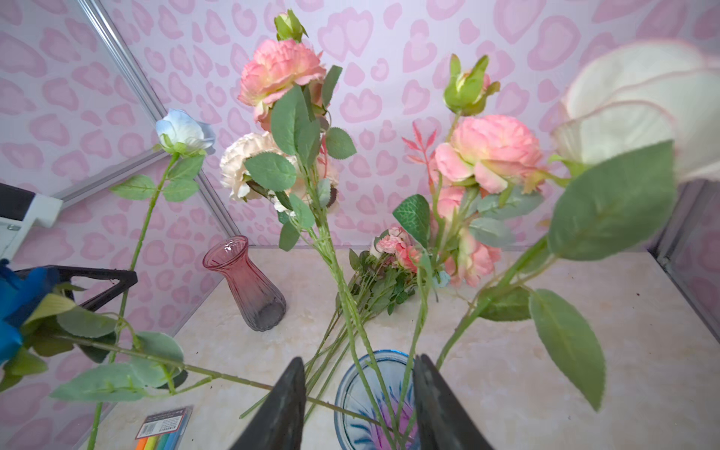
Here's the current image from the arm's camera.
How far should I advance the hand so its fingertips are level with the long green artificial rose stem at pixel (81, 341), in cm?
Approx. 5.5 cm.
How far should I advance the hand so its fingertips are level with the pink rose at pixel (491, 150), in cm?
Approx. 9.0 cm.
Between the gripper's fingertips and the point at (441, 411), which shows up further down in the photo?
In the photo, the point at (441, 411) appears further down.
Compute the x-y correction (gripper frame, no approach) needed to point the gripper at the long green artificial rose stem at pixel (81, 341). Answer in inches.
The gripper should go 7.0 in left and 1.9 in down.
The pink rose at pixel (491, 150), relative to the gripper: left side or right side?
My answer: right.
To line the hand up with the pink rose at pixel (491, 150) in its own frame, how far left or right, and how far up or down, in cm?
The alignment correction needed for the pink rose at pixel (491, 150) in the gripper frame is 8.1 cm right and 5.8 cm up.
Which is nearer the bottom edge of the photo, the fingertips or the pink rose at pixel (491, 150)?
The fingertips are closer to the bottom edge than the pink rose at pixel (491, 150).
